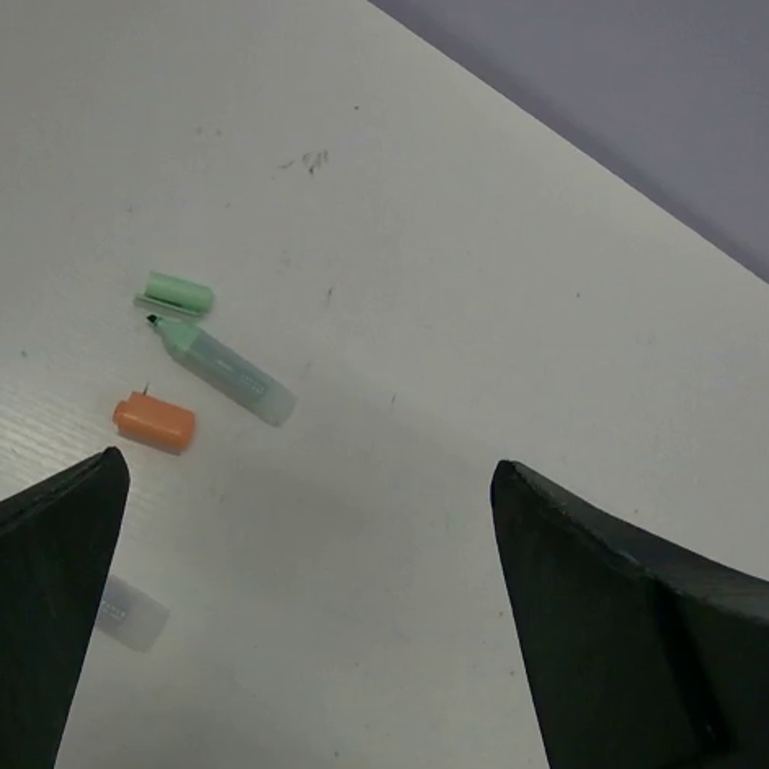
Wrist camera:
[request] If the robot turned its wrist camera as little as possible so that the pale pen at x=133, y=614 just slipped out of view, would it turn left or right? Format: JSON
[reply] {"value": "right"}
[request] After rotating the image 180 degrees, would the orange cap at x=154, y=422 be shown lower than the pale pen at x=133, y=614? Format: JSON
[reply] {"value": "yes"}
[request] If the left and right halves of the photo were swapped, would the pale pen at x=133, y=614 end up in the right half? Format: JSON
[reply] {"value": "yes"}
